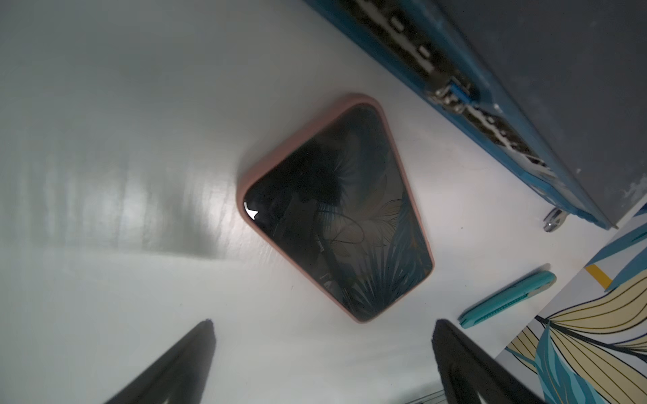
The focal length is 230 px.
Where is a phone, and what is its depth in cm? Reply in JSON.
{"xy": [324, 198], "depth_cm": 10.7}
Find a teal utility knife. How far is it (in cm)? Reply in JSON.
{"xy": [540, 281], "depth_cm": 28.4}
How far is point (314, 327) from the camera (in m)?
0.171
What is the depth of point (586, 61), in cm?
8.0
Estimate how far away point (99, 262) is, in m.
0.093
